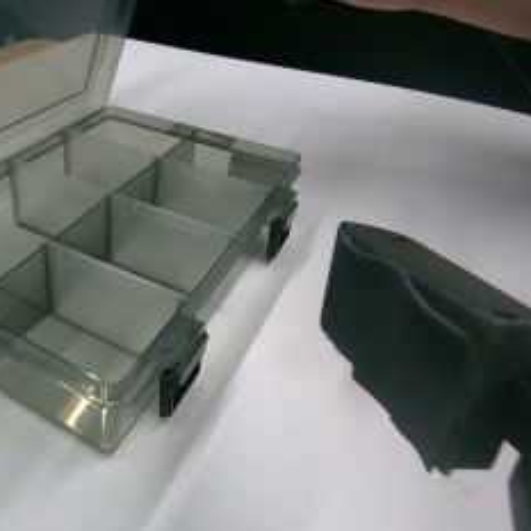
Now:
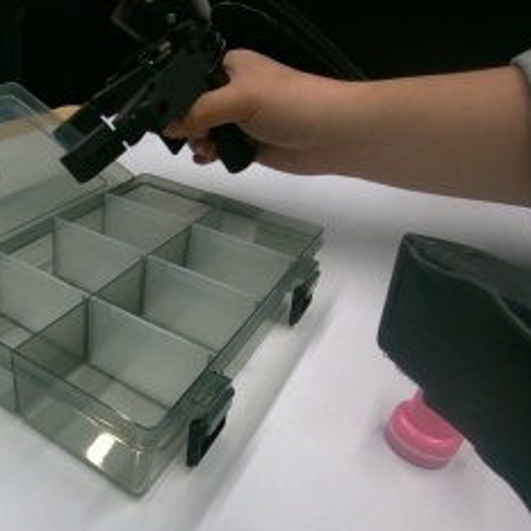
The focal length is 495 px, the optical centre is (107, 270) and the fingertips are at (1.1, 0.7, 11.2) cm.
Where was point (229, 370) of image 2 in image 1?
[201, 313]
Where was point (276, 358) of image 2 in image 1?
[254, 296]
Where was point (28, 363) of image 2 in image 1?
out of view
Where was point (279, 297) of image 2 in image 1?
[254, 231]
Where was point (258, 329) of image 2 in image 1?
[233, 267]
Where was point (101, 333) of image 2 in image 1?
[63, 281]
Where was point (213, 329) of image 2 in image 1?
[184, 269]
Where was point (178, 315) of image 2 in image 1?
[147, 256]
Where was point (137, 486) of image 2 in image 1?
[107, 442]
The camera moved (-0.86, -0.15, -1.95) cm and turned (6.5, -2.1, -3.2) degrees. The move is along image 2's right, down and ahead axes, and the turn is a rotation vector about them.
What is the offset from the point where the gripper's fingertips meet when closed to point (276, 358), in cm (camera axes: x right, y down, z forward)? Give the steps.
Same point in image 1: (254, 296)
Lens distortion: small
With the camera's turn undone = (254, 296) rotated by (-6.5, 2.1, 3.2) degrees = (273, 362)
Disparity in y = 362 − 358 = 4 px, too small to triangulate
Depth ≈ 25.6 cm
Right of the camera = (x − centre x) × depth / focal length = (276 − 107) × 25.6 / 495 = 8.7 cm
Down from the camera = (y − centre y) × depth / focal length = (358 − 270) × 25.6 / 495 = 4.6 cm
From the fingertips = (right, down, depth) − fingertips = (8.7, 4.6, 25.6) − (1.1, 0.7, 11.2) = (7.6, 3.9, 14.4) cm
Between the fingers? no
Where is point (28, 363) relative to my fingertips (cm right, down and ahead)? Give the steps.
Same point in image 1: out of view, so can't triangulate
Depth ≈ 18.5 cm
Right of the camera = (x − centre x) × depth / focal length = (28 − 107) × 18.5 / 495 = -3.0 cm
Down from the camera = (y − centre y) × depth / focal length = (363 − 270) × 18.5 / 495 = 3.5 cm
From the fingertips = (right, down, depth) − fingertips = (-3.0, 3.5, 18.5) − (1.1, 0.7, 11.2) = (-4.1, 2.8, 7.3) cm
Between the fingers? no
